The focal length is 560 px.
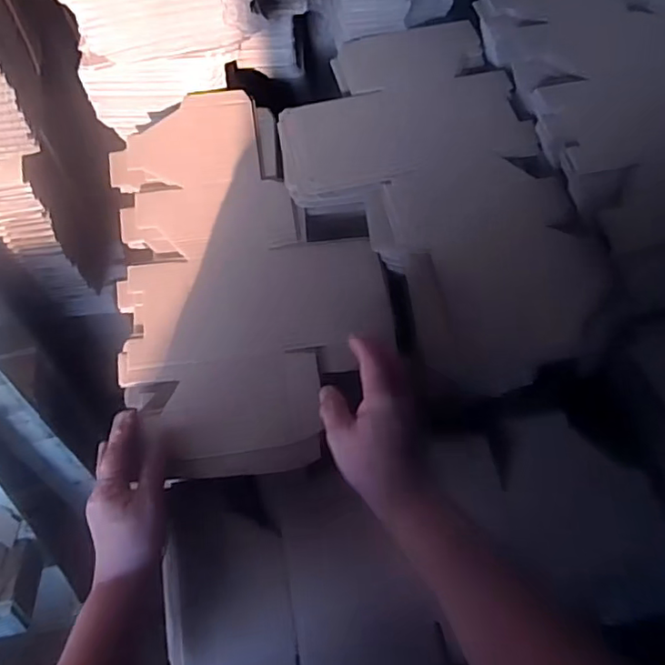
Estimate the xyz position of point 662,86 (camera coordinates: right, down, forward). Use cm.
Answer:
(33.6, -25.1, 56.7)

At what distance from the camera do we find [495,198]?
1.920 feet

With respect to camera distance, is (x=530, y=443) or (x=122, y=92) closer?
(x=530, y=443)

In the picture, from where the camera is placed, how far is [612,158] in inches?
21.90

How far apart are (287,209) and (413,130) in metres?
0.168

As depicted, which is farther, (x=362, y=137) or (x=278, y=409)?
(x=362, y=137)

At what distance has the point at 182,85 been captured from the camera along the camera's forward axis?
2.217 feet

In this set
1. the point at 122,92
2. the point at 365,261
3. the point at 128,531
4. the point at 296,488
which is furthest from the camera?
the point at 122,92

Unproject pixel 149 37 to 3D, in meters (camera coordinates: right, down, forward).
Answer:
(-0.190, -0.306, 0.560)

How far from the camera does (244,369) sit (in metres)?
0.546

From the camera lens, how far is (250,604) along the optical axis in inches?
19.74

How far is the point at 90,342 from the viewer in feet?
3.067

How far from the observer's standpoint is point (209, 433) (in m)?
0.513

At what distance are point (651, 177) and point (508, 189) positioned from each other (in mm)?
135

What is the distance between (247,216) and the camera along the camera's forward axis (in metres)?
0.613

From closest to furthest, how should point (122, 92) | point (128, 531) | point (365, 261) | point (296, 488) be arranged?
point (128, 531) < point (296, 488) < point (365, 261) < point (122, 92)

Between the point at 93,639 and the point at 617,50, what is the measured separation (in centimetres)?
73.4

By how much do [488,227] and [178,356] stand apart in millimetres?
339

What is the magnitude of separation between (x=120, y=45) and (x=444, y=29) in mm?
393

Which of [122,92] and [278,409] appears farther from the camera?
[122,92]

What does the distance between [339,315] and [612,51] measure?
41.8 centimetres

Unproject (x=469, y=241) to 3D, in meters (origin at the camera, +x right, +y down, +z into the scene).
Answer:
(0.142, -0.095, 0.582)

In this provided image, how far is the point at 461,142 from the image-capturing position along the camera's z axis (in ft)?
2.010
